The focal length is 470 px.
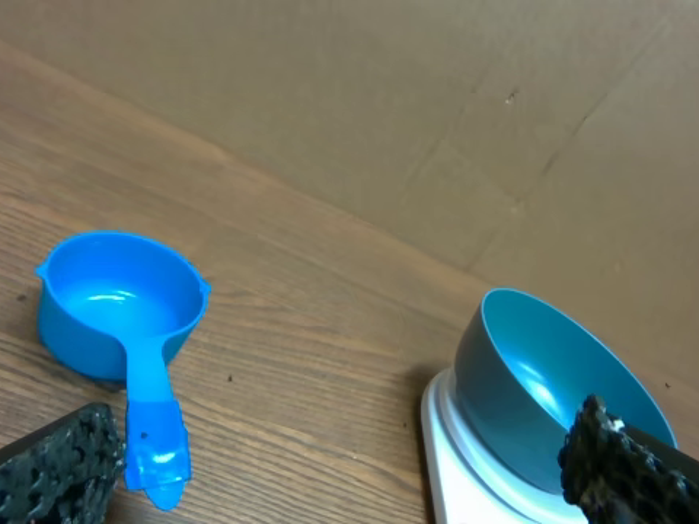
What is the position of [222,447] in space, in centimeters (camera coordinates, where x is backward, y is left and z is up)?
(-27.0, 7.3, -10.6)

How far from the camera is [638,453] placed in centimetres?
7.6

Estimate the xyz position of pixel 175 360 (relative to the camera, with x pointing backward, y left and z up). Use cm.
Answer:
(-30.2, 11.1, -6.3)

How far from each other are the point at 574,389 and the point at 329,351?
0.709 ft

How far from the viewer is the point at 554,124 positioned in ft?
1.908

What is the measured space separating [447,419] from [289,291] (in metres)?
0.173

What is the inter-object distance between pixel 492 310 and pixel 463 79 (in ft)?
0.996

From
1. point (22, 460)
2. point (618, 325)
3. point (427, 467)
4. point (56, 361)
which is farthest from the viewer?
point (618, 325)

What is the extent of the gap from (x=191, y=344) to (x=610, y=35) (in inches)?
21.80

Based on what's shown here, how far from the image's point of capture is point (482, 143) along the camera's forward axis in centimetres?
59.3

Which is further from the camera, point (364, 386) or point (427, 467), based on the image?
point (364, 386)

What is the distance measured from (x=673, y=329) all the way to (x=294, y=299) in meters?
0.665

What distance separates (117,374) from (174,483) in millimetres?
81

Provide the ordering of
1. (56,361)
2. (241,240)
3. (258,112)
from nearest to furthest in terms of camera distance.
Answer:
(56,361) → (241,240) → (258,112)

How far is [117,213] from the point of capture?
385 millimetres

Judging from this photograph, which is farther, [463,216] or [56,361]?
[463,216]

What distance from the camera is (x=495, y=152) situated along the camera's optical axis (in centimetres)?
59.9

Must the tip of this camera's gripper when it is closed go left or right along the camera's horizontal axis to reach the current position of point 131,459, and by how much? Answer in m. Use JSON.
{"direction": "left", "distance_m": 0.088}

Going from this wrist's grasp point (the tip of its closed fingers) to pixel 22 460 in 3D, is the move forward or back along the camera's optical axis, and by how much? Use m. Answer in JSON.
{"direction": "back", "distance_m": 0.025}

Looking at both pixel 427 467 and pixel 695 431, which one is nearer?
pixel 427 467

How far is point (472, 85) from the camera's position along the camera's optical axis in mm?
556

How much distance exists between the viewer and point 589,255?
67.8 centimetres

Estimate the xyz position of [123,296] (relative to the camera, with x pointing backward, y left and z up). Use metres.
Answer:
(-0.303, 0.145, -0.022)

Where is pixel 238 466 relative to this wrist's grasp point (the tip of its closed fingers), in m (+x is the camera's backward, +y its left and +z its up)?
(-0.171, 0.063, -0.081)

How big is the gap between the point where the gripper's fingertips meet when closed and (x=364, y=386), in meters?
0.285

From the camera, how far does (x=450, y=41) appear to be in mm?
532

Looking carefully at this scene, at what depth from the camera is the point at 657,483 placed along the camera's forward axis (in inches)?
2.80
